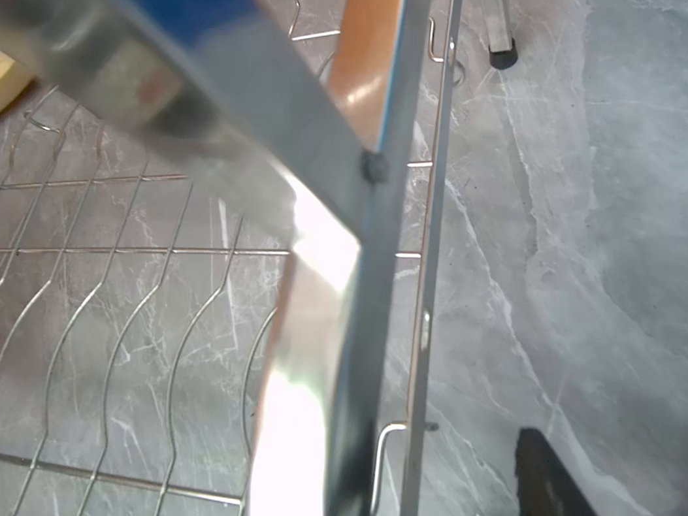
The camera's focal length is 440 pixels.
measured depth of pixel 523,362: 18.4 cm
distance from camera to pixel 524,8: 23.8 cm
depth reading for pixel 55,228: 34.8 cm
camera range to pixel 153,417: 26.0 cm
